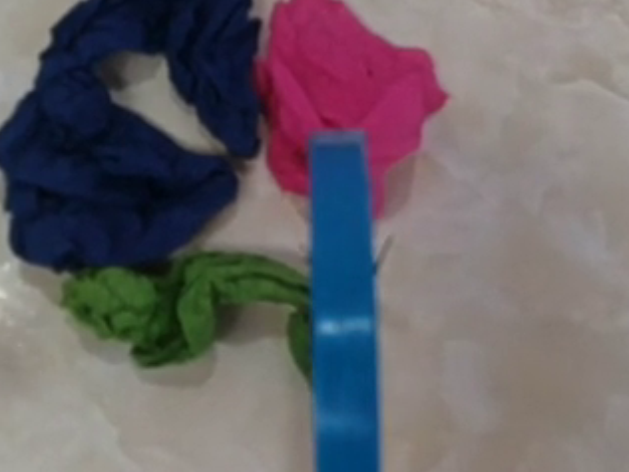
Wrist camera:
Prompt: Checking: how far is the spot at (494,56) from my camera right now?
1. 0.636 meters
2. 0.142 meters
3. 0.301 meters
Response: 3.

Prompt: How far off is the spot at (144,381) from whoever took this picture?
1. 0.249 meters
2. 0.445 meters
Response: 1.

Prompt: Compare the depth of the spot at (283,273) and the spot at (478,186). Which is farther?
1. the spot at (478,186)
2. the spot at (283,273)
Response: 1.

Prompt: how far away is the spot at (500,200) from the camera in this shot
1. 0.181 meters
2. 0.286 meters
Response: 2.

